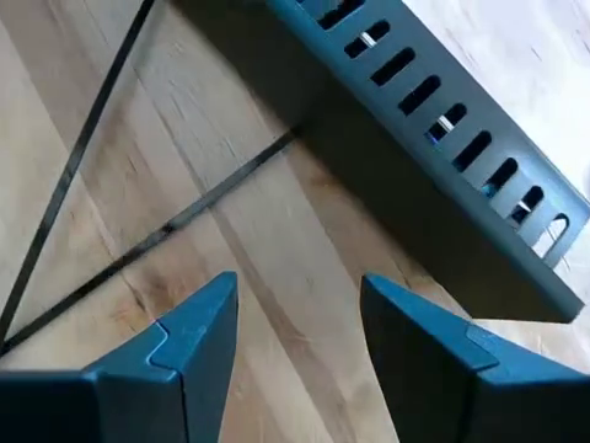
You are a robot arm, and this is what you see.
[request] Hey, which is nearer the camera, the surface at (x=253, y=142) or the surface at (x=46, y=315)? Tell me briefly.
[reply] The surface at (x=46, y=315) sits closer.
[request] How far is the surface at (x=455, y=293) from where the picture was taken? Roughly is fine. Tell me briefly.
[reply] It's 7 inches away.
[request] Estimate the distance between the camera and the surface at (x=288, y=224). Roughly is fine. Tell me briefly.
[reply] That's 7 inches.
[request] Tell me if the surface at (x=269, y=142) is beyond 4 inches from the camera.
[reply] Yes.
